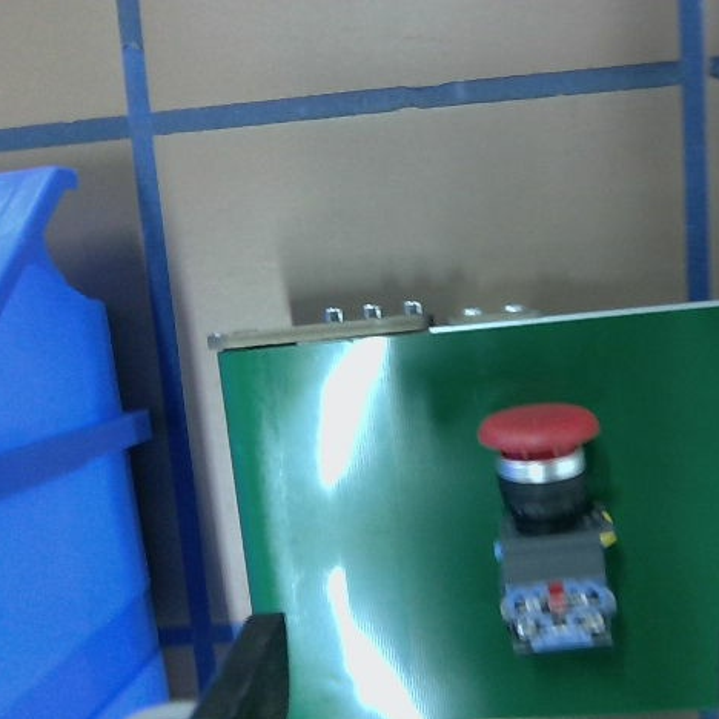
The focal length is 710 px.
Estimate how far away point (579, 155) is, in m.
0.308
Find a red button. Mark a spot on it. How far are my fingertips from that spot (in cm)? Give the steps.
Where the fingertips would meet: at (511, 627), depth ≈ 16.0 cm
Red button: at (529, 430), depth ≈ 24.4 cm
Forward = object depth - fingertip depth = 24.4 - 16.0 = 8.4 cm
Right of the fingertips ≈ 1.3 cm
Down from the fingertips ≈ -3.7 cm
Distance = sqrt(forward^2 + right^2 + down^2) = sqrt(8.4^2 + 1.3^2 + (-3.7)^2) = 9.3 cm
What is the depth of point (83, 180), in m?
0.321
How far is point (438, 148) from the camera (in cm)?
31.1
